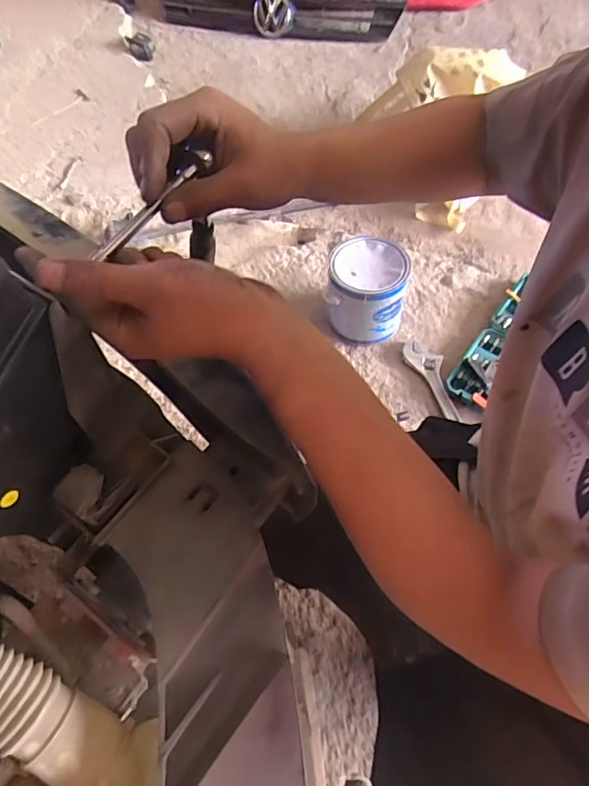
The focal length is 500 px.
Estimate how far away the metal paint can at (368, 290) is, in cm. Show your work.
Edge pixels: (367, 235), (367, 344)
Actual size ≈ 22.3 cm
Apparent size = 344 - 235 = 109 px
Depth = focal length × actual size / apparent size = 500 × 22.3 / 109 = 102.3 cm
